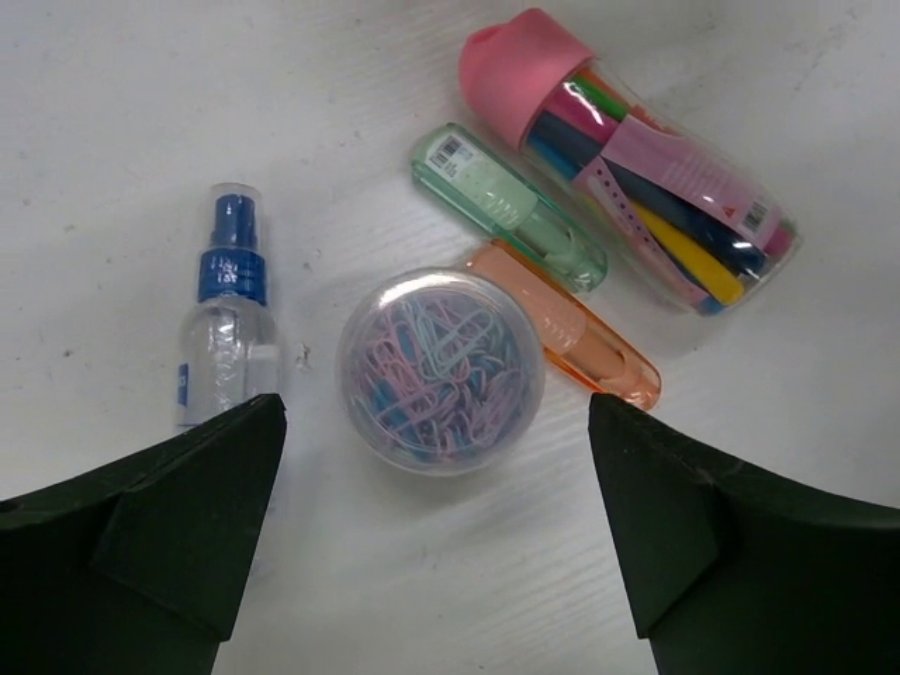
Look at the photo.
<question>If only the right half of the picture were kept, would the blue cap at pixel (x=232, y=267) be cropped out?</question>
<answer>yes</answer>
<question>To make the blue cap at pixel (x=232, y=267)'s bounding box enclose the orange highlighter at pixel (x=582, y=345) as well, do you extend it on the left or right side?</question>
<answer>right</answer>
